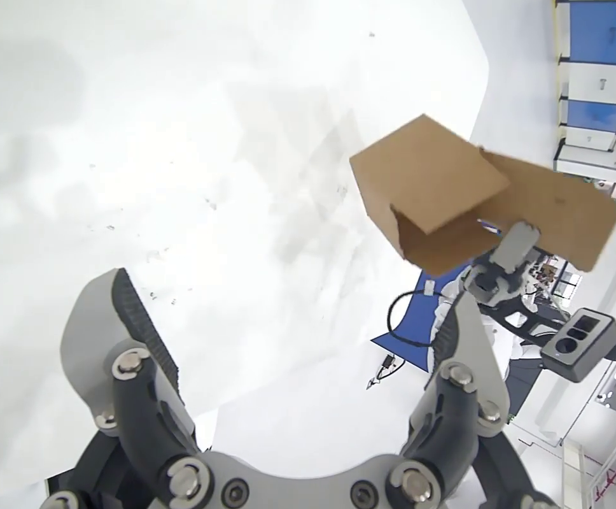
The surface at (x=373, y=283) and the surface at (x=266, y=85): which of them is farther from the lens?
The surface at (x=373, y=283).
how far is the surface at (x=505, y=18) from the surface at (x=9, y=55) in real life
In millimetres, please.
Approximately 3073 mm.
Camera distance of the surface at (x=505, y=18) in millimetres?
Approximately 2241 mm.
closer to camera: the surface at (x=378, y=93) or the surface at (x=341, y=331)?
The surface at (x=378, y=93).
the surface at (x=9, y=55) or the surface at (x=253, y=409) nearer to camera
The surface at (x=9, y=55).
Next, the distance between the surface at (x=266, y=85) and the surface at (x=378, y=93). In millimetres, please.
Approximately 177 mm.
